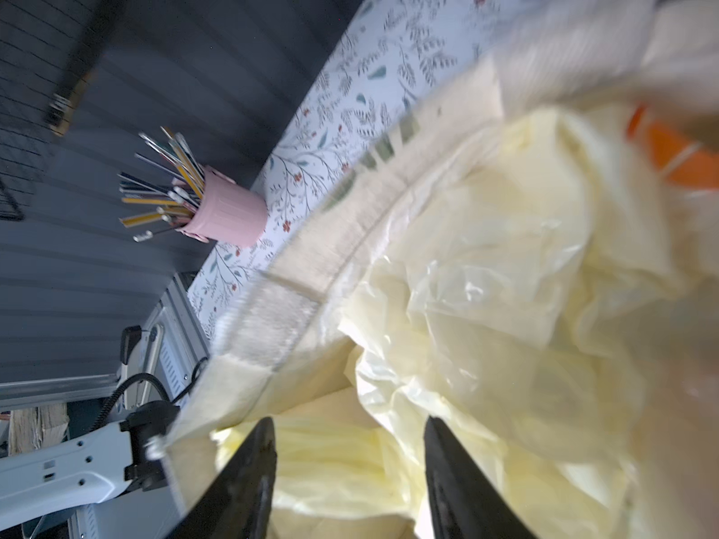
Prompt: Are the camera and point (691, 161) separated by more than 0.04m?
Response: yes

